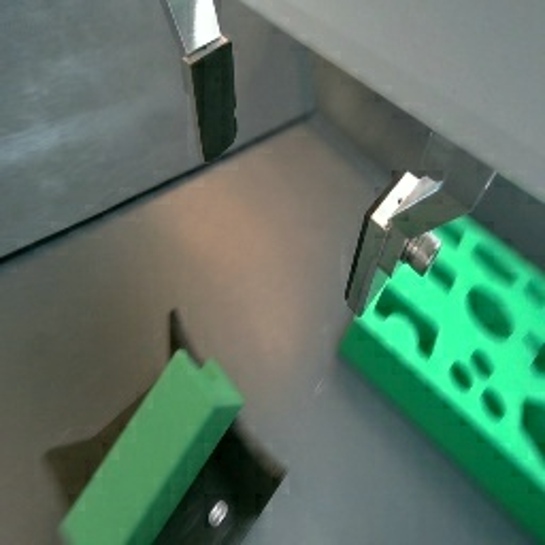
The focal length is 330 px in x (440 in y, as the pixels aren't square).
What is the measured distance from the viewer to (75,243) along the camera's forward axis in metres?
0.35

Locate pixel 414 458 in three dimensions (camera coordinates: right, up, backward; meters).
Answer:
(0.141, -0.134, -0.315)

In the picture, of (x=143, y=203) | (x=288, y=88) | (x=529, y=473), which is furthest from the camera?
(x=288, y=88)

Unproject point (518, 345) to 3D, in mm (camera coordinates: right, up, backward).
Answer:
(267, -59, -349)

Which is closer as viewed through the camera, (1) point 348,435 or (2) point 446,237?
(1) point 348,435

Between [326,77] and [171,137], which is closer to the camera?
[171,137]

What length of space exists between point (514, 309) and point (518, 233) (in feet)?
0.40

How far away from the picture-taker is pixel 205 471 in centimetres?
26.2

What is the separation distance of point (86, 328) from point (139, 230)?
0.11 metres

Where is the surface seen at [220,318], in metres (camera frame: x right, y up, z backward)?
(-0.048, -0.036, -0.345)

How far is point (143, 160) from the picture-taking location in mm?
401

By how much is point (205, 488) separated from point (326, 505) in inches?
4.02

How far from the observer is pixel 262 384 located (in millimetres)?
319

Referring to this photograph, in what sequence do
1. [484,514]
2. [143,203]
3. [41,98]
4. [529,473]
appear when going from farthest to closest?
[143,203]
[41,98]
[484,514]
[529,473]

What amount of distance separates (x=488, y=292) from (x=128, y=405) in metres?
0.40

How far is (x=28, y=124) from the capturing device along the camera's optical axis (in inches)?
12.95

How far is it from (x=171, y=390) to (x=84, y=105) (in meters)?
0.29

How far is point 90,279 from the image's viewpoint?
333 mm

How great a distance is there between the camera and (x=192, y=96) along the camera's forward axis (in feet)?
0.47

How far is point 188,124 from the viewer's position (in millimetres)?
438

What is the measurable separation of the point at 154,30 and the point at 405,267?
1.222 feet

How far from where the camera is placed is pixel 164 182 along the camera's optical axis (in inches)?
16.47

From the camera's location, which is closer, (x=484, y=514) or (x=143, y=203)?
(x=484, y=514)
